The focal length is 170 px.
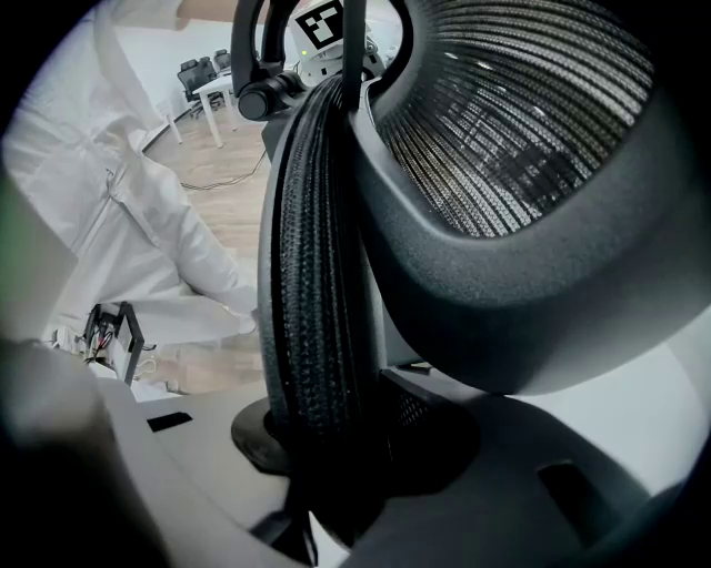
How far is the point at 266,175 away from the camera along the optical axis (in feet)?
4.355
